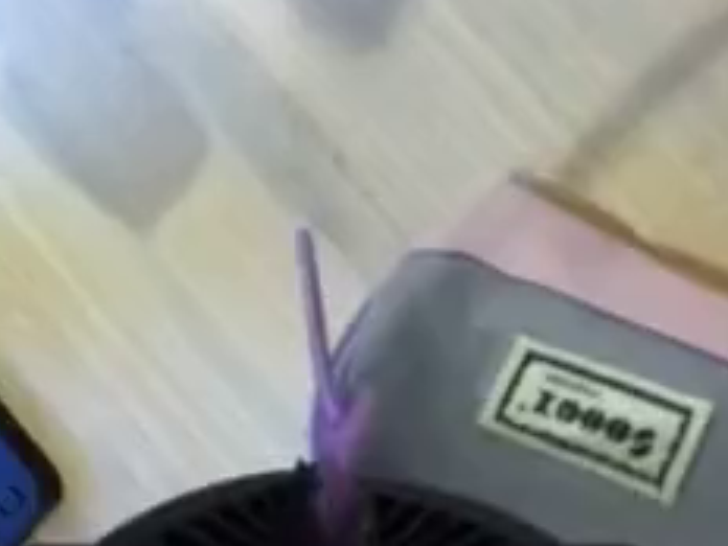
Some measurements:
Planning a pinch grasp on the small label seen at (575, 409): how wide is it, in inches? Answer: 0.8
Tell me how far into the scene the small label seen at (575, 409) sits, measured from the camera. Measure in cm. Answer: 22.8
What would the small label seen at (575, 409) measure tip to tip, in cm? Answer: 4.0
